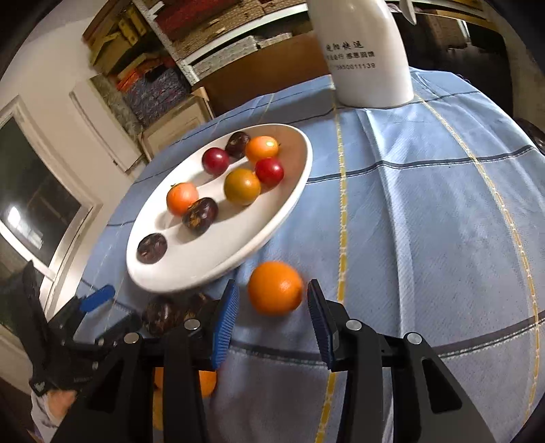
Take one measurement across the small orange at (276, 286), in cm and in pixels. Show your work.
Actual size ≈ 3.2 cm
Edge pixels: (276, 261), (276, 316)
Size in pixels = 316 - 261 = 55 px
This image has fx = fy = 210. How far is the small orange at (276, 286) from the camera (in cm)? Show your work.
Depth = focal length × actual size / size in pixels = 210 × 3.2 / 55 = 12.2 cm
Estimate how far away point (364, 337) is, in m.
0.063
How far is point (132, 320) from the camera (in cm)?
14.6
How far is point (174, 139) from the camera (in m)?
1.169
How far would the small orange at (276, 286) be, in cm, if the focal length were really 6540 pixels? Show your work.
Depth = focal length × actual size / size in pixels = 6540 × 3.2 / 55 = 380.5 cm
